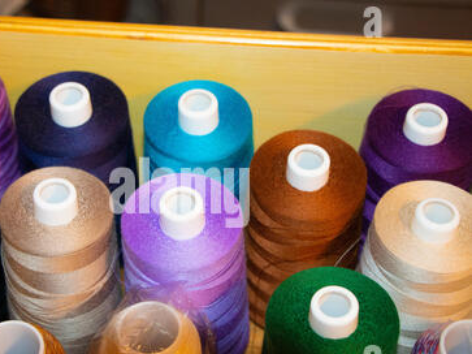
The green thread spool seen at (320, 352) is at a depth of 21.3 inches.
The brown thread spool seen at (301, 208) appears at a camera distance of 23.2 inches.
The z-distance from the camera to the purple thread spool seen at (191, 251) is 22.5 inches.
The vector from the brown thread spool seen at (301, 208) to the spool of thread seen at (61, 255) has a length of 5.1 inches.
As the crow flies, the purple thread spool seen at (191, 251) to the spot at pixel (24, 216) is 3.5 inches.
